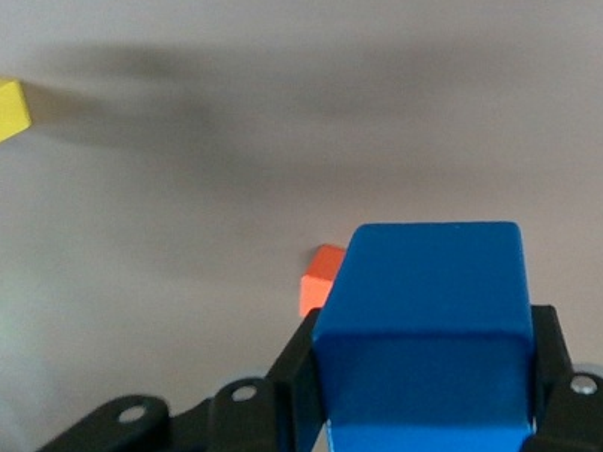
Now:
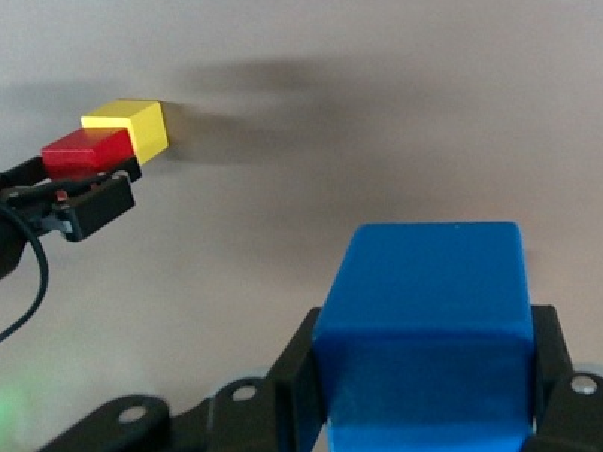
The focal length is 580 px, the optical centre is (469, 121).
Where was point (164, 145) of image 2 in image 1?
[26, 124]
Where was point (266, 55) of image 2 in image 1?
[122, 40]
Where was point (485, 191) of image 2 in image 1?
[353, 200]
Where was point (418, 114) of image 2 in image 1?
[281, 115]
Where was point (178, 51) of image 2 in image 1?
[32, 28]
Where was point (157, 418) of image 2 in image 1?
on the gripper
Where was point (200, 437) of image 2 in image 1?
on the gripper
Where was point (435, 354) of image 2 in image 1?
moved
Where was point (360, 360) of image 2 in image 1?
moved
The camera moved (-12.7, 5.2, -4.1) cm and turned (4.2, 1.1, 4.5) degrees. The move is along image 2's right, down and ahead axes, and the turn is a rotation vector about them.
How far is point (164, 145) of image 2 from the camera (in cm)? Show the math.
Same point in image 1: (26, 124)
Lens distortion: too large to triangulate
Estimated depth ~ 58.1 cm
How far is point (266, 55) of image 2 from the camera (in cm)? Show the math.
Same point in image 1: (122, 40)
Lens distortion: small
With the camera's turn undone = (122, 40) rotated by (-4.2, -1.1, -4.5) degrees = (105, 110)
Parallax in x = 105 - 266 = -161 px
Pixels from centre = 105 - 469 = -364 px
Depth = (focal length * move right - pixels from centre * move ahead) / parallax = (580 * (-12.7) - (-364) * (-4.1)) / (-161) = (-7366 - 1492.4) / (-161) = -8858.4 / (-161) = 55.0 cm
